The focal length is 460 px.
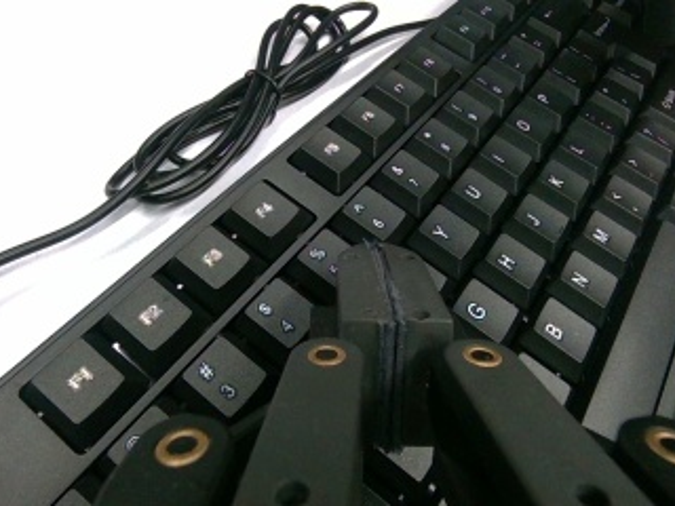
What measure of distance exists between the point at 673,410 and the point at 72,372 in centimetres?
14.1

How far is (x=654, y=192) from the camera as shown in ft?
0.48

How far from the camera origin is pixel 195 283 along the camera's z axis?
0.11 metres

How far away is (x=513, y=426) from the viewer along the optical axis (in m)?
0.06

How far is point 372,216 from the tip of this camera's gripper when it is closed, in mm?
20

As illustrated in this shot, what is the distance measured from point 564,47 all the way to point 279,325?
0.554 ft

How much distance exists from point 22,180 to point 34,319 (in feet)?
0.16

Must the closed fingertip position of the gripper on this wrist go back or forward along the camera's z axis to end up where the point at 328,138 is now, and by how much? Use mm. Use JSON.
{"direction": "forward", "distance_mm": 22}

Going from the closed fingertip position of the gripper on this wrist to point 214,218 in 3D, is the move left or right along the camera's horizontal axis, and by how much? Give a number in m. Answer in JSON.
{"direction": "left", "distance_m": 0.041}

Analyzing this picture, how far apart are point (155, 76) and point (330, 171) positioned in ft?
0.29

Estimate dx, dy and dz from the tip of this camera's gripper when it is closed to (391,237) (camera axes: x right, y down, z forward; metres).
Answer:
(0.005, -0.012, 0.010)

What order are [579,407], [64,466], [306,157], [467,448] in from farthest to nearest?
[306,157] > [579,407] > [64,466] > [467,448]

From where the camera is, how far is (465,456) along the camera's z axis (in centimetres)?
6.2

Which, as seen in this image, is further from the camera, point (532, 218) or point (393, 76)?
point (393, 76)

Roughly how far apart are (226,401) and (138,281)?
1.43 inches

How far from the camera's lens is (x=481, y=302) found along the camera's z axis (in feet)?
0.38

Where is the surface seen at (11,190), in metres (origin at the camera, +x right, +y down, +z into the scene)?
(-0.099, -0.019, 0.138)

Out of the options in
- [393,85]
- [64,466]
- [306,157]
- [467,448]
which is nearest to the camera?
[467,448]

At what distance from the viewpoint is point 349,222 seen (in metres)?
0.12

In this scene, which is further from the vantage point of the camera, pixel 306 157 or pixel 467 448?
pixel 306 157

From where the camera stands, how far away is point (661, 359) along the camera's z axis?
119 millimetres

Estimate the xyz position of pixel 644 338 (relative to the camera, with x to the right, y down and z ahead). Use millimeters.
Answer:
(81, 23, 120)

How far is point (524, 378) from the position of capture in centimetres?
6.4

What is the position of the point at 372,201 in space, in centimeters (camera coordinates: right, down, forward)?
(1.0, -1.4, 12.6)

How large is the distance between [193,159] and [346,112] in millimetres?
49

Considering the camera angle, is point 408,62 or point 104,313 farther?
point 408,62

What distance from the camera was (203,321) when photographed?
0.344ft
